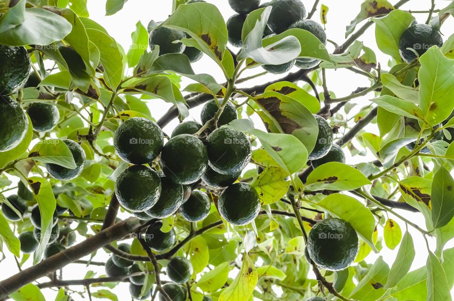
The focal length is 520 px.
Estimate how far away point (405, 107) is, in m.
0.78
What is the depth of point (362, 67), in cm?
94.7
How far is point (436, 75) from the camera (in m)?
0.77
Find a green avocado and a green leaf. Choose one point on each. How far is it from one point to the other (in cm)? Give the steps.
Green avocado: pixel (333, 244), depth ≈ 84.6 cm
Green leaf: pixel (336, 178), depth ≈ 81.3 cm
Difference in the image plane ≈ 11.0 cm
Depth difference = 84.6 - 81.3 = 3.3 cm
Straight-line distance = √(difference in the image plane² + depth difference²) = √(11.0² + 3.3²) = 11.5 cm
